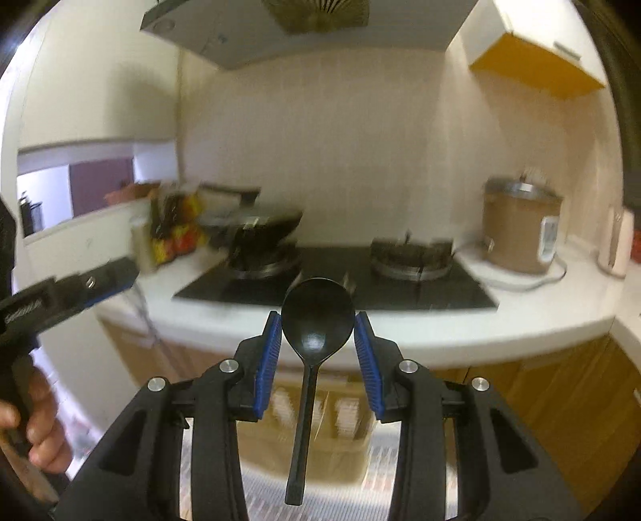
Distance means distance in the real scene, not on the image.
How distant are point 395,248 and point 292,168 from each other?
1.638 feet

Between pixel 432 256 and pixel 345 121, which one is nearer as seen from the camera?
pixel 432 256

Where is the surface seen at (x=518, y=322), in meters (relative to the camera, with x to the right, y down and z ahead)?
(0.367, 0.113, 0.336)

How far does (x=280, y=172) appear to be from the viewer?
2.914 feet

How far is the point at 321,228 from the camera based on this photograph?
36.77 inches

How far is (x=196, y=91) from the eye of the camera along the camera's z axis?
810 millimetres

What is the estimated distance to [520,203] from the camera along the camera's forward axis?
0.460m

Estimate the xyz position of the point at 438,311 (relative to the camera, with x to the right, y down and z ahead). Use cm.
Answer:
(22.0, 9.4, 41.2)

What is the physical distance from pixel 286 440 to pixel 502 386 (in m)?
0.472

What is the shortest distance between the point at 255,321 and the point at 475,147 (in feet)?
3.020

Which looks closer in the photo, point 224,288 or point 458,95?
point 224,288

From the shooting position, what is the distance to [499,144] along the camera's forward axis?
0.681 metres

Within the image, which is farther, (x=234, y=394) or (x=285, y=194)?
(x=285, y=194)

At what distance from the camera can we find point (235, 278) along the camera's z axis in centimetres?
62.3

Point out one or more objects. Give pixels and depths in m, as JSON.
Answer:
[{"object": "black spoon", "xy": [317, 321], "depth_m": 0.122}, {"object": "blurred tray", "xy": [345, 453], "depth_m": 0.176}]

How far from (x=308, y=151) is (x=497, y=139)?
746 millimetres

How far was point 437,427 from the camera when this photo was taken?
0.051m

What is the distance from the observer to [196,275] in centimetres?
66.8
